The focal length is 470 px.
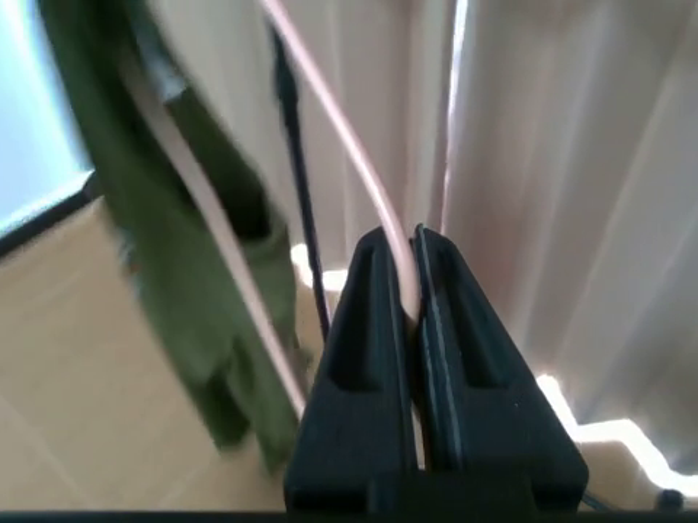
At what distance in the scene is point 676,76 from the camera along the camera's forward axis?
0.523m

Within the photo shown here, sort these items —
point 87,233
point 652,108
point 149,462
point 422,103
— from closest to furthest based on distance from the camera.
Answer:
point 652,108 → point 422,103 → point 149,462 → point 87,233

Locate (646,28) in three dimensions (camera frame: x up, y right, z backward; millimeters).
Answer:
(259, 331, -507)

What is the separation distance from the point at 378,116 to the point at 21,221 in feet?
4.704

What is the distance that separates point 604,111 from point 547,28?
0.128 m

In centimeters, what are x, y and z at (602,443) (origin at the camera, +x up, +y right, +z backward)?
(-39.7, 55.2, -99.5)

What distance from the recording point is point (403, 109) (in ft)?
2.471

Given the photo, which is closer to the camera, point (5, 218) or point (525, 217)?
point (525, 217)

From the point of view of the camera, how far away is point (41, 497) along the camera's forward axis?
3.519 ft

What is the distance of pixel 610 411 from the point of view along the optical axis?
3.371 feet

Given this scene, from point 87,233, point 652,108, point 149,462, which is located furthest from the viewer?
point 87,233

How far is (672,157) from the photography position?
0.596 meters

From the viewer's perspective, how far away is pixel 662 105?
55.2cm

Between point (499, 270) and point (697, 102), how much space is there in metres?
0.453

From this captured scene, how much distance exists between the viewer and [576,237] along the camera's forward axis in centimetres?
75.1

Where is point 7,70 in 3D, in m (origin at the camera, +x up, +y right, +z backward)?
(0.553, -0.984, -1.400)

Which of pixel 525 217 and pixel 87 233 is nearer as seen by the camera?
pixel 525 217

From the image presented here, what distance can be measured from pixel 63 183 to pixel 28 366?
70.4 cm

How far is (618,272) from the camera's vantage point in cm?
76.9

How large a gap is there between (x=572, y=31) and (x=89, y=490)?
126.6cm

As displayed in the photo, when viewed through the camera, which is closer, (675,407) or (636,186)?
(636,186)

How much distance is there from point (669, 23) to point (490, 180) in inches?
12.41

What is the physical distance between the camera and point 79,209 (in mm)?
1670
